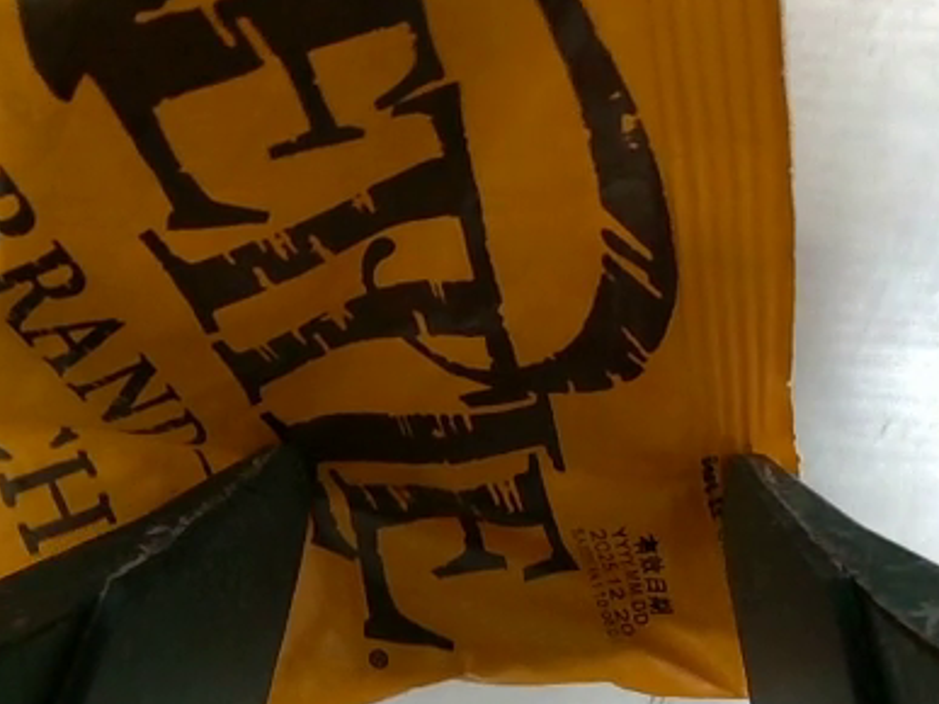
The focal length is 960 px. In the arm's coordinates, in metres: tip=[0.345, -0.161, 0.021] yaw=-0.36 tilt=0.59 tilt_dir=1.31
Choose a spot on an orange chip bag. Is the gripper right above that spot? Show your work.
Orange chip bag: at (348, 139)
Going straight down, the gripper lands at: (510, 473)
Gap right in the image: about -0.019 m
Gap up in the image: about 0.051 m
Image right, in the arm's axes = (cos(yaw), sin(yaw)) = (cos(-0.36), sin(-0.36)) = (0.936, -0.352)
Image up, in the arm's axes = (-sin(yaw), cos(yaw)) = (0.352, 0.936)
Move = gap right * image right + gap up * image up = -0.019 * (0.936, -0.352) + 0.051 * (0.352, 0.936) = (0.000, 0.054) m
New position = tip + move = (0.345, -0.161) + (0.000, 0.054) = (0.345, -0.107) m
Length of the move = sqrt(0.000^2 + 0.054^2) = 0.054 m
Lined up (within 0.02 m)? 0.054 >= 0.02, so no
